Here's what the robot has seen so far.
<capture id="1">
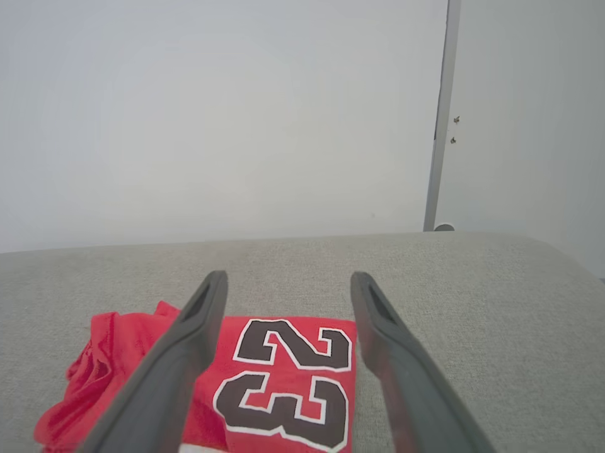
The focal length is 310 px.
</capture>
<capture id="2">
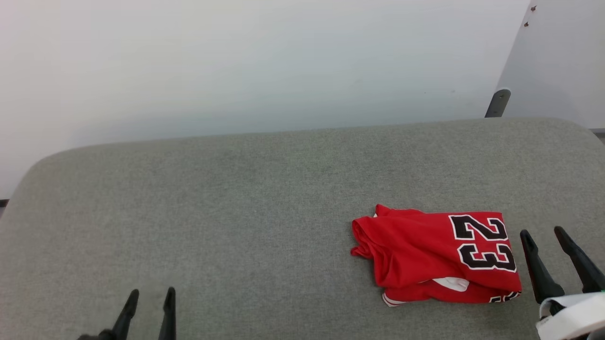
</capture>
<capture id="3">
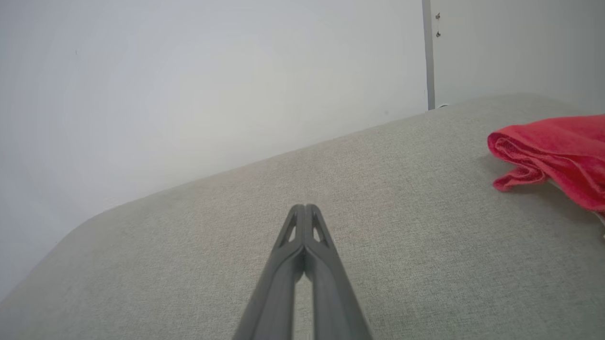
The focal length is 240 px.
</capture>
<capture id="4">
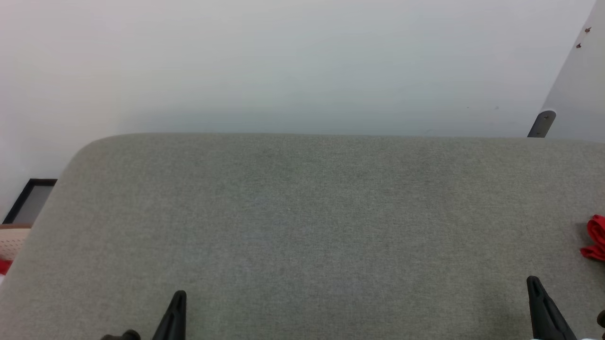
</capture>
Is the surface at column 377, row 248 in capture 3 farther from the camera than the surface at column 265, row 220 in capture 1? No
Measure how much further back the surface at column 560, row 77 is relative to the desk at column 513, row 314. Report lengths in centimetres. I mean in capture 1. 21.5 cm
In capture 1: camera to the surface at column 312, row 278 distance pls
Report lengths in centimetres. 35.2 cm
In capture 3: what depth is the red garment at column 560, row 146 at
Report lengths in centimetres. 19.0 cm
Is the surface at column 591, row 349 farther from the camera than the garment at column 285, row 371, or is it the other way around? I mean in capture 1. The surface at column 591, row 349
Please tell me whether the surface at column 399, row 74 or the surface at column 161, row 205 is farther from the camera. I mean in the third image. The surface at column 399, row 74
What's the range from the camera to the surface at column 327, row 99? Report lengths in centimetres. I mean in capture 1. 53.9 cm
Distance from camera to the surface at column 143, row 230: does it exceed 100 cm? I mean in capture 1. No
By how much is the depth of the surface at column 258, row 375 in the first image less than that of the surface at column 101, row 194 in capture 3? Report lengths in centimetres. 47.4 cm
